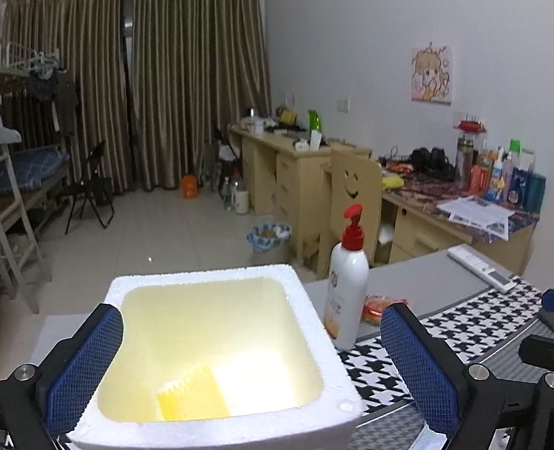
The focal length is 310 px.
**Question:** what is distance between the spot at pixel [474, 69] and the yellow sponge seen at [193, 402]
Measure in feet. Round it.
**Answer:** Around 5 feet

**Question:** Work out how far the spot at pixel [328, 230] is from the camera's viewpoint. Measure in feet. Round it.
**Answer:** Around 5 feet

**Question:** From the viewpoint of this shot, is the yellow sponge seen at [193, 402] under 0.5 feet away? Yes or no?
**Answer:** No

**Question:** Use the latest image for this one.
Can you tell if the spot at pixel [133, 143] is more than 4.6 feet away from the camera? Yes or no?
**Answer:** Yes

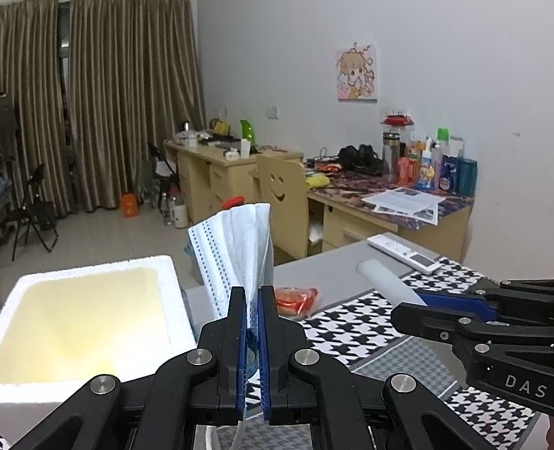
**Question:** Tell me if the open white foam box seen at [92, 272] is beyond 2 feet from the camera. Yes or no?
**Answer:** No

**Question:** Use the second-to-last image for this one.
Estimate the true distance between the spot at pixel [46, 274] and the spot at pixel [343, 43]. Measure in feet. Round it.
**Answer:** Around 9 feet

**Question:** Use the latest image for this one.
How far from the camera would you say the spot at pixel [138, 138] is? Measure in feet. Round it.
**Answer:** Around 11 feet

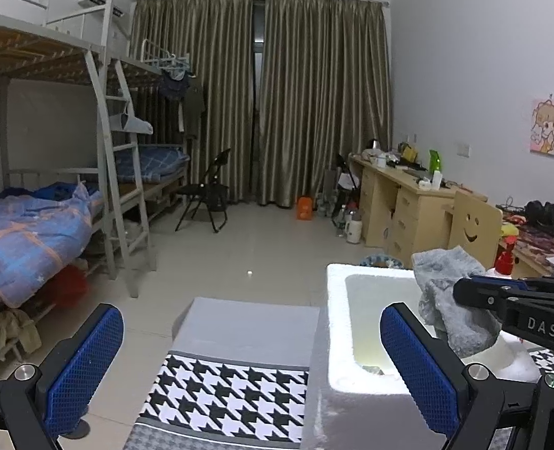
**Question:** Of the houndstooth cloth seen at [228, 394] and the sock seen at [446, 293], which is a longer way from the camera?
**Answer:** The houndstooth cloth

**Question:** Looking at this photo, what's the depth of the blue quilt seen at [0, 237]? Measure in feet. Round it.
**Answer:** Around 3 feet

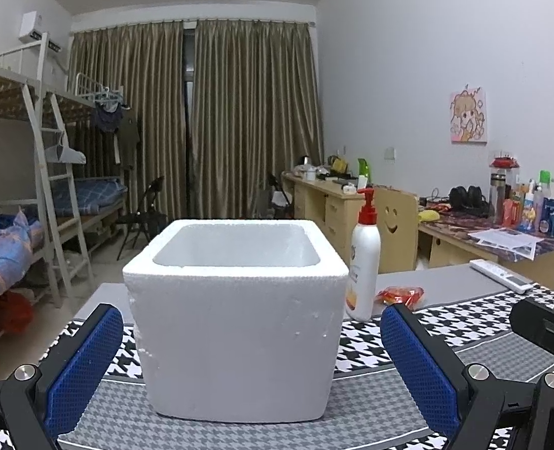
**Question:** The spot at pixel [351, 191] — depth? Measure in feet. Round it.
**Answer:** Around 6 feet

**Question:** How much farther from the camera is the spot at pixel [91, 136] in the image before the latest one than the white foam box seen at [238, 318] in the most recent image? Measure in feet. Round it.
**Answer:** 9 feet

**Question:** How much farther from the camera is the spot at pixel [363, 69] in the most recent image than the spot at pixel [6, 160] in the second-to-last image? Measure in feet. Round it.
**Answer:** 3 feet

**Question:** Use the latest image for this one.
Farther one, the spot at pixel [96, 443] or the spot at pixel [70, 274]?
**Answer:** The spot at pixel [70, 274]

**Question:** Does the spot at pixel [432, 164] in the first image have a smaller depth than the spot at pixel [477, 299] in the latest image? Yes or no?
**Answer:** No

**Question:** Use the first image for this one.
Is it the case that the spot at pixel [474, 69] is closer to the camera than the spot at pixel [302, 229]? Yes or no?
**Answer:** Yes

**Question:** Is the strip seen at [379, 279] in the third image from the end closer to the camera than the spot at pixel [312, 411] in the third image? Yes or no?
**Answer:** Yes

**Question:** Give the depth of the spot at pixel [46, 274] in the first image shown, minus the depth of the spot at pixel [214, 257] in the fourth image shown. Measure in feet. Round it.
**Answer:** 4 feet

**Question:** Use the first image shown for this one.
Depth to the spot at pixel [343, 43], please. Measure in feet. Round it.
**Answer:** Around 7 feet

